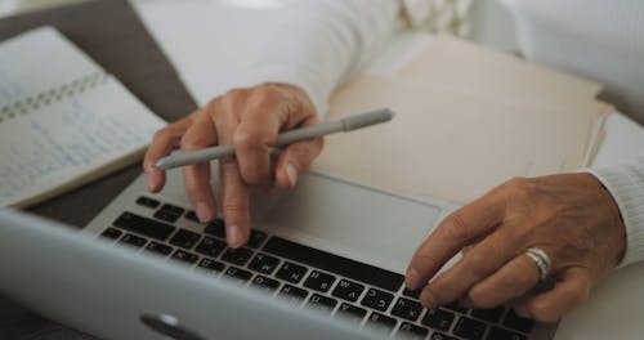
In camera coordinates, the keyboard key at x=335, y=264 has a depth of 66.2 centimetres.
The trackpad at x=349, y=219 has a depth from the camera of 70.0 centimetres.
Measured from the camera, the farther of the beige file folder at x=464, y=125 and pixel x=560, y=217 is the beige file folder at x=464, y=125.
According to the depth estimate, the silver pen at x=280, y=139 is 72.1 centimetres from the camera.
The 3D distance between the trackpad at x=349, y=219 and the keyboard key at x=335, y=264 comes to 4.7 centimetres.
